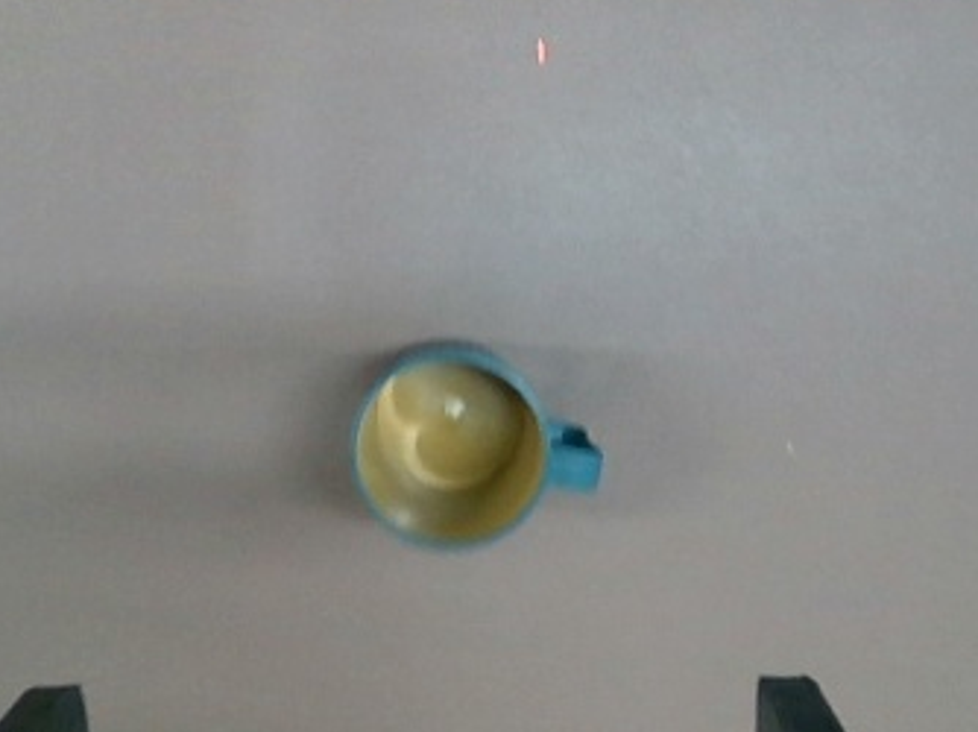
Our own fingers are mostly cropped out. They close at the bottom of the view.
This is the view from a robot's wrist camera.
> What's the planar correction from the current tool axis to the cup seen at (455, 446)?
0.007 meters left, 0.062 meters down
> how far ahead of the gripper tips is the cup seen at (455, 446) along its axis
about 0.385 meters
